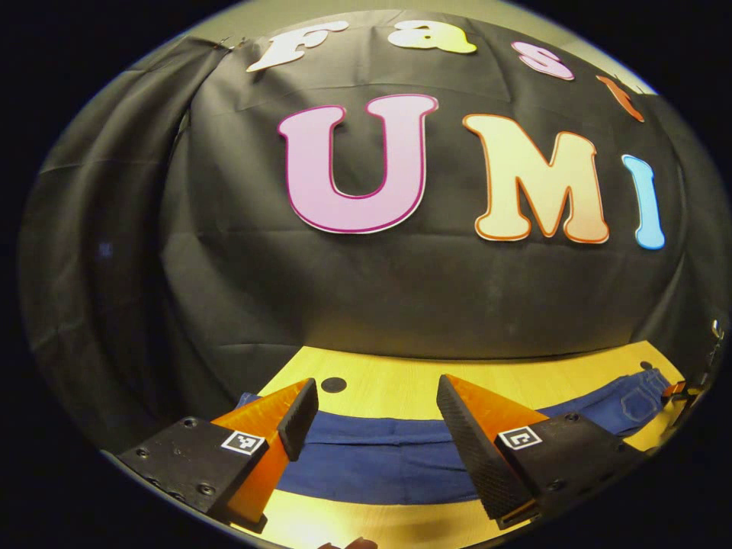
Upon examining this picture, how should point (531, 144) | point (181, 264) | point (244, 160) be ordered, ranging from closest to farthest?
point (531, 144), point (244, 160), point (181, 264)

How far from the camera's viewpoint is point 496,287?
1.372ft

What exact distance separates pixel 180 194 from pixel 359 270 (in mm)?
546

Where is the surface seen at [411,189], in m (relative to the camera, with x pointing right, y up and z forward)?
(0.076, 0.165, 0.387)

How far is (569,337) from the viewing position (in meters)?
0.412

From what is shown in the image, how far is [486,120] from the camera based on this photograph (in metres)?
0.327

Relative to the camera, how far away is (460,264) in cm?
41.9

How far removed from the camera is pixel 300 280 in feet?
1.679

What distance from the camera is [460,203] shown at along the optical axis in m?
0.384

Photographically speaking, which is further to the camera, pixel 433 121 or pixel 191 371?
pixel 191 371

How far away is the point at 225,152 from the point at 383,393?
698mm

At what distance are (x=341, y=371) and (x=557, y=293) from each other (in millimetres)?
509

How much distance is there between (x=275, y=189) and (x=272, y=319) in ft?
1.167

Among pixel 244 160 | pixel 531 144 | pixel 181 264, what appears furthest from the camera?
pixel 181 264

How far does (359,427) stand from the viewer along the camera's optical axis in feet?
1.101

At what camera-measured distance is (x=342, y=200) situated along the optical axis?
1.394 ft

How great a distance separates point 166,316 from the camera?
0.554 metres

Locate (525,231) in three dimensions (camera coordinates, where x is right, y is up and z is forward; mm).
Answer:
(289, 91, 368)

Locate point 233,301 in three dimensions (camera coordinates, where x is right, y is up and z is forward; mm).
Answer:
(-350, -79, 574)

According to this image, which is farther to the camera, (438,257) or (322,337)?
(322,337)

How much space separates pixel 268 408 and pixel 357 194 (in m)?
0.401

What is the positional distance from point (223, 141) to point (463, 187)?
1.780 feet

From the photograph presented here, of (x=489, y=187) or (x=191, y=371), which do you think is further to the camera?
(x=191, y=371)
